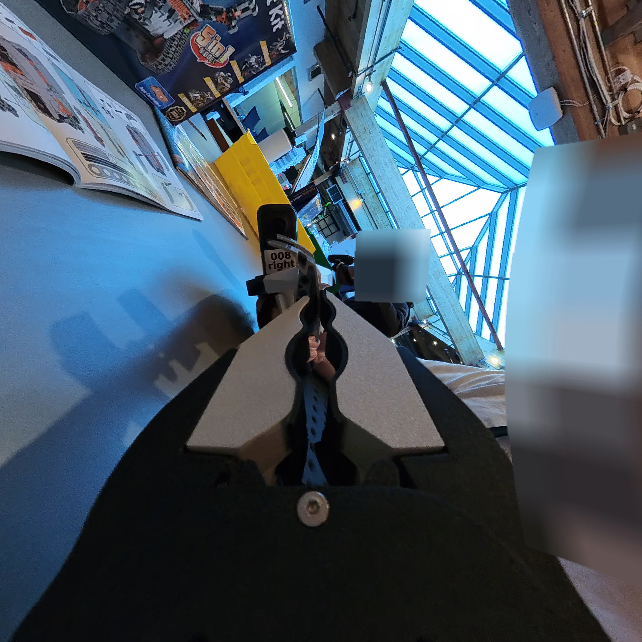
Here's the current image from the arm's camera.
how far away is the surface at 272,0 from the camera in this shot
Options: 320mm | 924mm | 543mm
320mm
In this picture, how far from the camera is the surface at 175,351?
Options: 102mm | 276mm | 452mm | 168mm
168mm
What is the distance between the camera and the surface at 108,326?
Options: 132mm | 270mm
132mm
Nearer to camera: the surface at 390,458, or the surface at 605,13?
Options: the surface at 605,13 | the surface at 390,458
the surface at 390,458
Estimate the camera's range to the surface at 15,512.
Options: 75mm | 157mm
75mm
